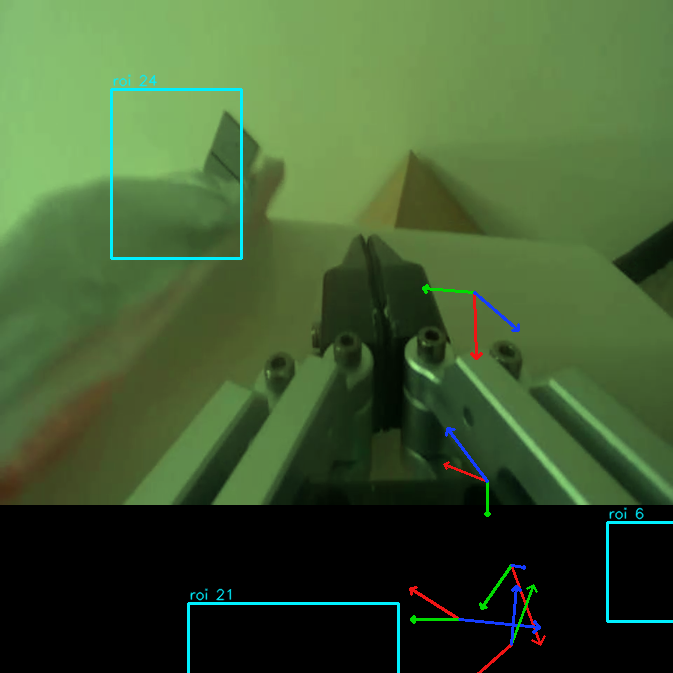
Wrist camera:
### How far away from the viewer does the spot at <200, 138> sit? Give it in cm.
Roughly 76 cm.

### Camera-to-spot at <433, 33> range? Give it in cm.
Roughly 55 cm.

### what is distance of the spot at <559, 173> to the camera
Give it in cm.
Roughly 59 cm.

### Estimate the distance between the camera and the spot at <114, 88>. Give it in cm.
Roughly 74 cm.

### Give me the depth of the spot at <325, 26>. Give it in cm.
Roughly 59 cm.

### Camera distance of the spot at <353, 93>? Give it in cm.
Roughly 63 cm.

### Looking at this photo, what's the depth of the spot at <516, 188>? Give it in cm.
Roughly 63 cm.

